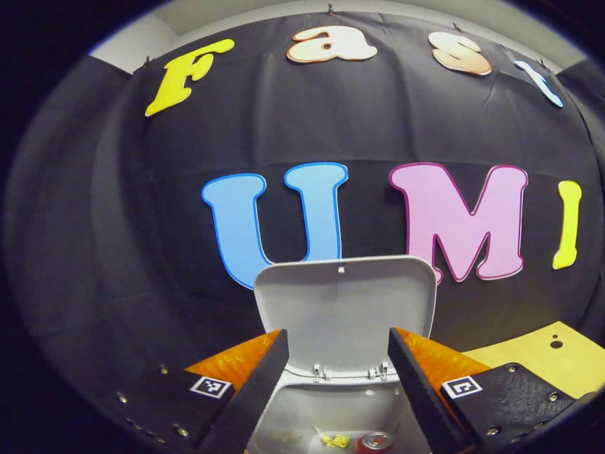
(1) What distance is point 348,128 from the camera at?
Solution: Maybe 16.9 in.
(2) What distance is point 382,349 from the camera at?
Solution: Maybe 8.6 in.
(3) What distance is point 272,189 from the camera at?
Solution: Maybe 18.7 in.
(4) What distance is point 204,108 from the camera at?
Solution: Maybe 19.2 in.
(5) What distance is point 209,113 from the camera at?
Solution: Maybe 19.1 in.
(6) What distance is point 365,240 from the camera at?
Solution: Maybe 18.1 in.
